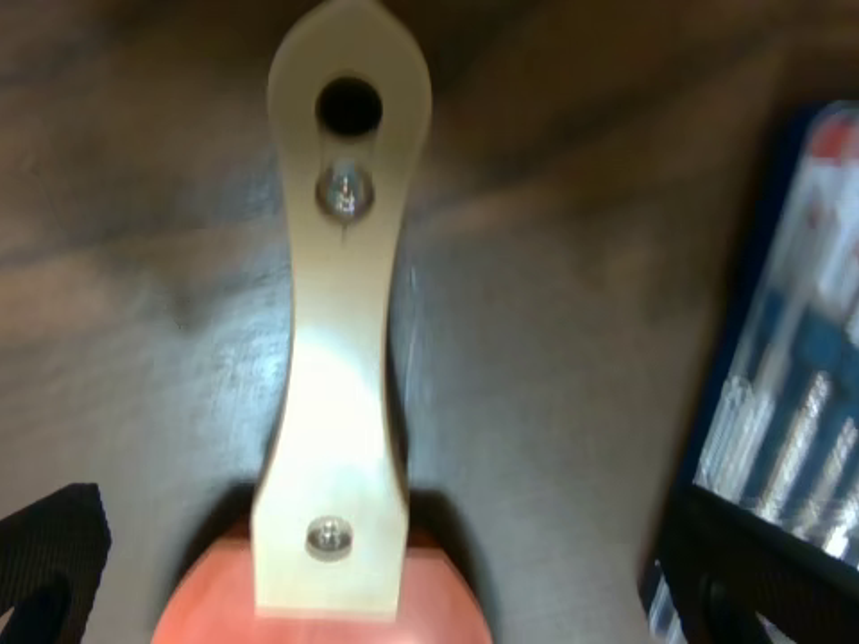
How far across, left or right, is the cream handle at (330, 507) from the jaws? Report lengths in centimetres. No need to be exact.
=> 1 centimeter left
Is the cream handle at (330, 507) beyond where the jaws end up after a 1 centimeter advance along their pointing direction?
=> yes
